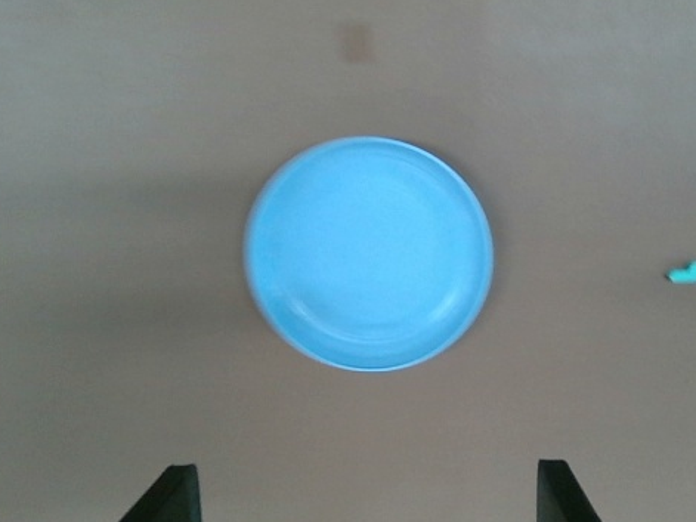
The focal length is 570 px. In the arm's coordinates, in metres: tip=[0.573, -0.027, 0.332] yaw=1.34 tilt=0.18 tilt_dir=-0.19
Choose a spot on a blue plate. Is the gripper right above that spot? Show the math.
Blue plate: pixel (368, 253)
Spot straight below the gripper: (392, 229)
Error right in the image: about -0.021 m
Error up in the image: about -0.019 m
Image right, in the arm's axes = (cos(yaw), sin(yaw)) = (cos(1.34), sin(1.34)) = (0.229, 0.973)
Image up, in the arm's axes = (-sin(yaw), cos(yaw)) = (-0.973, 0.229)
Move = error right * image right + error up * image up = -0.021 * (0.229, 0.973) + (-0.019) * (-0.973, 0.229) = (0.014, -0.025) m
New position = tip + move = (0.573, -0.027) + (0.014, -0.025) = (0.587, -0.052) m
Length of the move = sqrt(0.014^2 + (-0.025)^2) = 0.029 m
Lined up (within 0.02 m)? 0.029 >= 0.02, so no
